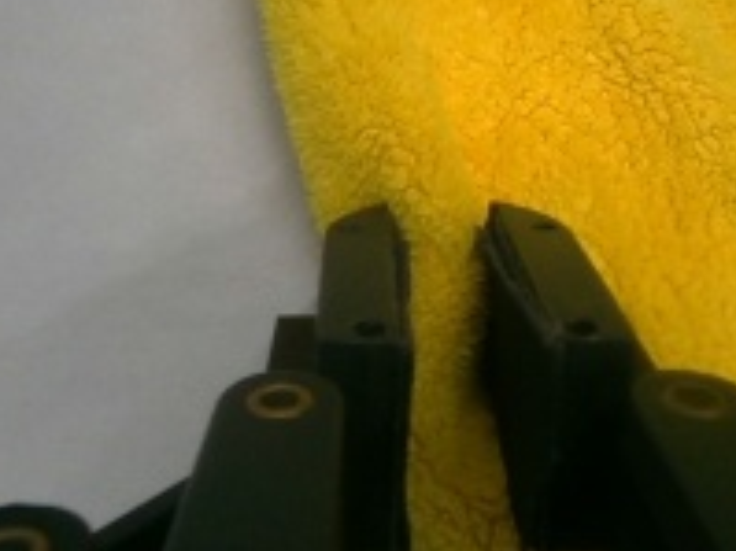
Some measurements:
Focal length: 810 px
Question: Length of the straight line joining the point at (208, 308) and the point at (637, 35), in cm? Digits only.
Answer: 7.4

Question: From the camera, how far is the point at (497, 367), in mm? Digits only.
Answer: 92

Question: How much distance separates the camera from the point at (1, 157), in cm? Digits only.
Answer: 11.0

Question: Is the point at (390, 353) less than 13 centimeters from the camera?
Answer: Yep.

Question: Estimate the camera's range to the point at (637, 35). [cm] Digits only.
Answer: 11.7

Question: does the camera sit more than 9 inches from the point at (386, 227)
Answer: Nope.

